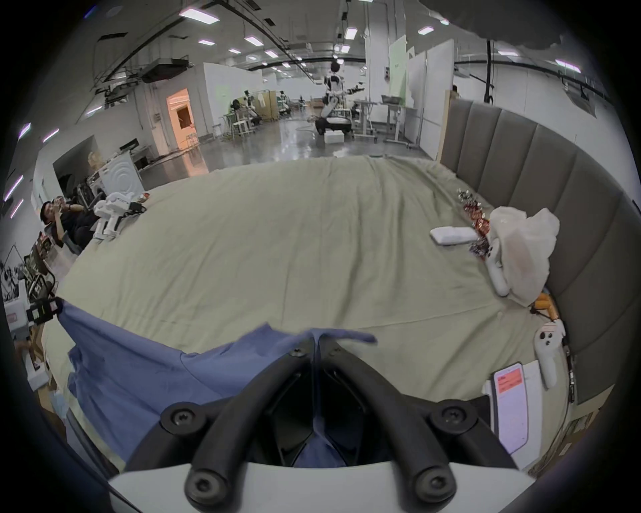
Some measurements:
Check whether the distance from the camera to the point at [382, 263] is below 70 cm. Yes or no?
yes

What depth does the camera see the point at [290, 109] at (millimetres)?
5148 mm

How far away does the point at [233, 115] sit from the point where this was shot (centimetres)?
442 cm

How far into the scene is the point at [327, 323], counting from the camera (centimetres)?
27 cm

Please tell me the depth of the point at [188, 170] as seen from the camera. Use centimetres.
291 cm

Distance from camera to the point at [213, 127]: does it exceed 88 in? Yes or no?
yes

